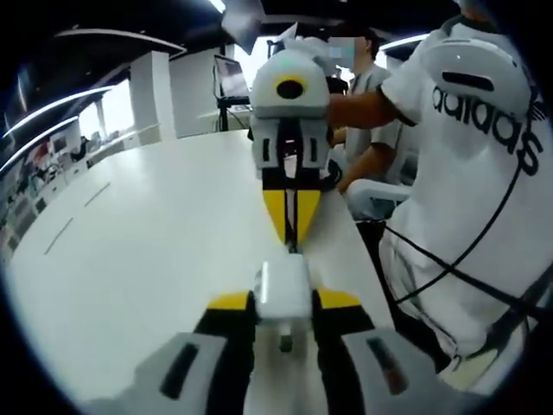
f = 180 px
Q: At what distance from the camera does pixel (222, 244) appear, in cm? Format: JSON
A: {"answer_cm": 17.9}
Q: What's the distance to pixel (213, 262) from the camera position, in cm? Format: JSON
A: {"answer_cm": 15.8}
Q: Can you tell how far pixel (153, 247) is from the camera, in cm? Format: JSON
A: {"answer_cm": 16.9}
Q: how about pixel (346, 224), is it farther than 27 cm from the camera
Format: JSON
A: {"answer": false}
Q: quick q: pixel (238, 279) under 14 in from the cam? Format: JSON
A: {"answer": true}
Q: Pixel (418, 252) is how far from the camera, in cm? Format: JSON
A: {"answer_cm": 21.8}
